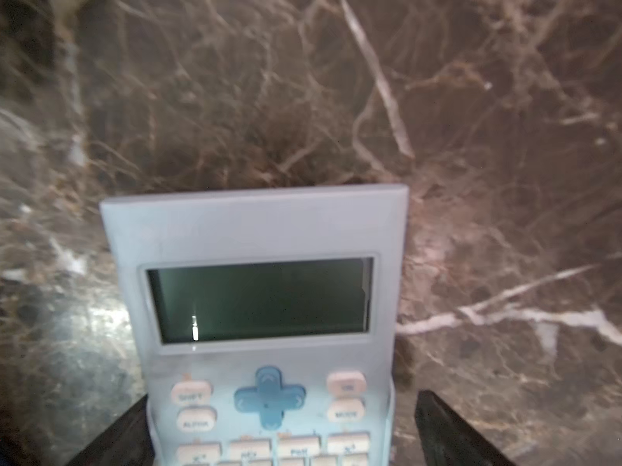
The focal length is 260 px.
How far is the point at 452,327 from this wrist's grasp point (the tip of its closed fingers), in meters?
0.06

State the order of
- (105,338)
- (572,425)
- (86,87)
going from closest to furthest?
(86,87) → (105,338) → (572,425)

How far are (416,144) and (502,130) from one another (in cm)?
2.5

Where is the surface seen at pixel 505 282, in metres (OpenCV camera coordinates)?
(0.068, 0.016, 0.098)

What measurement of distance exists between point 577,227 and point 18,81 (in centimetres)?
17.2

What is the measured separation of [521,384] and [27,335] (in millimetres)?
187

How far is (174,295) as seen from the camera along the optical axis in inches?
2.61

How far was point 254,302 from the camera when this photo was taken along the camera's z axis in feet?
0.23

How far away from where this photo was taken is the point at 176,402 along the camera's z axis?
0.07m

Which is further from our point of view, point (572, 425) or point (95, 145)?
point (572, 425)

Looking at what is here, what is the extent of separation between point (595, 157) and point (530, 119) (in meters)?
0.03

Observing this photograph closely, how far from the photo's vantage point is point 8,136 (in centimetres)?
6.5

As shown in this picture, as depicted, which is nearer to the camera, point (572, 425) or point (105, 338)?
point (105, 338)

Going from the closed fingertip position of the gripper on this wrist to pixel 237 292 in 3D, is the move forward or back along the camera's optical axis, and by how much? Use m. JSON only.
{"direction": "back", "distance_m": 0.026}

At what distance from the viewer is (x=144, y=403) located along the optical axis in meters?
0.08

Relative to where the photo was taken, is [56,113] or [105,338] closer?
[56,113]

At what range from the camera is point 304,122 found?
2.93 inches

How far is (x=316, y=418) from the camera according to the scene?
0.272ft

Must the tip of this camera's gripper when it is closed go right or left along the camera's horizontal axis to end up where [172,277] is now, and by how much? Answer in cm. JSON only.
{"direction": "left", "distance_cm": 2.8}

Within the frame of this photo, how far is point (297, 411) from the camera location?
8.1 centimetres

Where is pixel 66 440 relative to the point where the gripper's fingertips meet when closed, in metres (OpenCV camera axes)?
(-0.090, 0.027, 0.001)

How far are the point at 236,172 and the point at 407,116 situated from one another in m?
0.05

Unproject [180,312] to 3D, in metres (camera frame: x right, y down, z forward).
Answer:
(-0.036, 0.020, 0.068)

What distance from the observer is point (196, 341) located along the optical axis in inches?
2.80

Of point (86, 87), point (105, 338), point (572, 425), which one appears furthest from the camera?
point (572, 425)

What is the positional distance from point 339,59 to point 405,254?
0.193 feet

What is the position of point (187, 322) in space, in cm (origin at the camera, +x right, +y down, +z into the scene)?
(-3.4, 2.3, 6.9)
